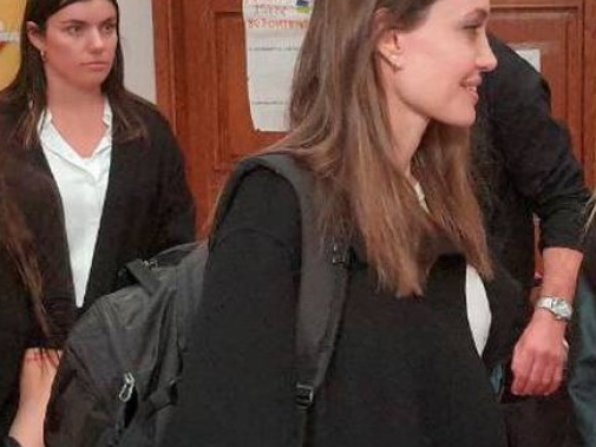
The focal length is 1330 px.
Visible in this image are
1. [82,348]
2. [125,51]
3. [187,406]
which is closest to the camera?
[187,406]

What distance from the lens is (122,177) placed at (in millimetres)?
2834

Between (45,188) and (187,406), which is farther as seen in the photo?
(45,188)

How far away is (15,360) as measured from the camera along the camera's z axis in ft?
6.32

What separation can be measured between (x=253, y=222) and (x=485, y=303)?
1.24ft

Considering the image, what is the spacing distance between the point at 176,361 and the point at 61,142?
1.36 meters

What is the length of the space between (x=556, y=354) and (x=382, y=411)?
111cm

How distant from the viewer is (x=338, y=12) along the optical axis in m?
1.62

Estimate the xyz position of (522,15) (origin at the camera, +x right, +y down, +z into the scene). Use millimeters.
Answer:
(636, -590, 3762)

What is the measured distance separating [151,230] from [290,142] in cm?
132

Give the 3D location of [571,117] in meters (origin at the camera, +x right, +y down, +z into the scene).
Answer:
(0.77, -0.30, 3.73)

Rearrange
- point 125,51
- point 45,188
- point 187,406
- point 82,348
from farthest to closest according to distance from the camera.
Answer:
point 125,51, point 45,188, point 82,348, point 187,406

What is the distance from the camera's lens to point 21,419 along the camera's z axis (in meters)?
1.91

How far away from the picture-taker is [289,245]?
1474mm

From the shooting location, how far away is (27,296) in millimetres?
1970

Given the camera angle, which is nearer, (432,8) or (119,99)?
(432,8)

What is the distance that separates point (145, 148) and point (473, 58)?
53.6 inches

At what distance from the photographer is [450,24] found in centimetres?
163

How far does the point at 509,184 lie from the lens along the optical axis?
2.73 meters

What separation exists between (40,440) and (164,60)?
2.43 m

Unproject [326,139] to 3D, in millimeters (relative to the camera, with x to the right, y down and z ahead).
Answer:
(34, -99, 1580)

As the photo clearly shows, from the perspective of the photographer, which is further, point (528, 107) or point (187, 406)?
point (528, 107)

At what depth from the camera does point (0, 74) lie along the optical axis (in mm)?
4219
